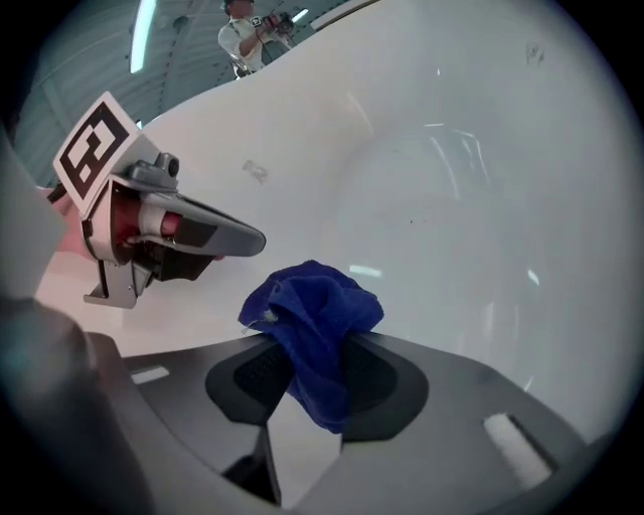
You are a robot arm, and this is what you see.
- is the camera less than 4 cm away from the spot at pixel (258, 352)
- nope
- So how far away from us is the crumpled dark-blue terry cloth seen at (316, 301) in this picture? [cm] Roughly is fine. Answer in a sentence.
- The camera's distance to the crumpled dark-blue terry cloth seen at (316, 301) comes out to 9 cm.
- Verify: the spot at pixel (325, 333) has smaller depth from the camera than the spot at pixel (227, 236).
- yep
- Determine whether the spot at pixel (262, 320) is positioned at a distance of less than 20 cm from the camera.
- yep
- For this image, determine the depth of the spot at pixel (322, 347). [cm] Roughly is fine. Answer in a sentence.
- In camera coordinates, the spot at pixel (322, 347) has a depth of 8 cm.
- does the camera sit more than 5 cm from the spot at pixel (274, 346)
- yep
